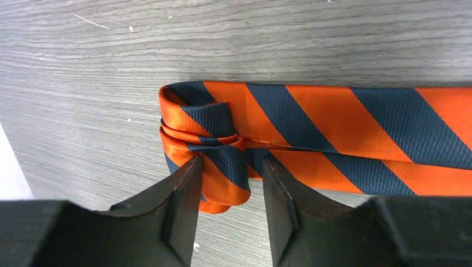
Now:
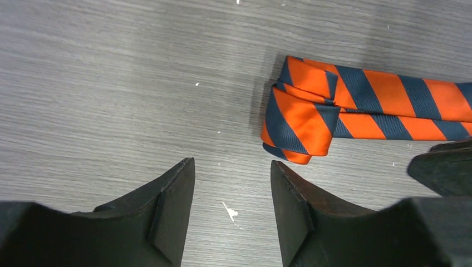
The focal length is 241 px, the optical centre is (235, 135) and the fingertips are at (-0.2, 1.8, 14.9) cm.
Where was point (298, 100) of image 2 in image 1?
[172, 141]
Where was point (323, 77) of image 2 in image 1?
[183, 112]
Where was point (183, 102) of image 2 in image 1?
[126, 136]
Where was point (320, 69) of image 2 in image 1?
[176, 104]
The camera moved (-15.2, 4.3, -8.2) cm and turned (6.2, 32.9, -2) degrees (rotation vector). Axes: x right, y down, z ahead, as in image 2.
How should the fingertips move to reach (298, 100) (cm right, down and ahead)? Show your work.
In image 1: (172, 141)
Lens distortion: small
Corrected for the turn = (172, 141) rotated by (-6.2, -32.9, 2) degrees = (-32, 170)
Parallax in x = -32 − 298 = -330 px
Pixels from centre = -32 − 235 = -267 px
Depth = (focal length × move right − pixels from centre × move ahead) / parallax = (241 × (-15.2) − (-267) × (-8.2)) / (-330) = (-3663.2 − 2189.4) / (-330) = -5852.6 / (-330) = 17.7 cm
Right of the camera = (x − centre x) × depth / focal length = (298 − 235) × 17.7 / 241 = 4.6 cm
Down from the camera = (y − centre y) × depth / focal length = (100 − 135) × 17.7 / 241 = -2.6 cm
Offset = (right, down, depth) − fingertips = (4.6, -2.6, 17.7) − (-0.2, 1.8, 14.9) = (4.8, -4.4, 2.8) cm
Between the fingers? no
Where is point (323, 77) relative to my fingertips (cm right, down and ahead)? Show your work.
In image 1: (183, 112)
Lens distortion: small
Corrected for the turn = (183, 112) rotated by (-6.2, -32.9, 2) degrees = (-5, 130)
Parallax in x = -5 − 323 = -328 px
Pixels from centre = -5 − 235 = -240 px
Depth = (focal length × move right − pixels from centre × move ahead) / parallax = (241 × (-15.2) − (-240) × (-8.2)) / (-328) = (-3663.2 − 1968) / (-328) = -5631.2 / (-328) = 17.2 cm
Right of the camera = (x − centre x) × depth / focal length = (323 − 235) × 17.2 / 241 = 6.3 cm
Down from the camera = (y − centre y) × depth / focal length = (77 − 135) × 17.2 / 241 = -4.1 cm
Offset = (right, down, depth) − fingertips = (6.3, -4.1, 17.2) − (-0.2, 1.8, 14.9) = (6.5, -5.9, 2.3) cm
Between the fingers? no
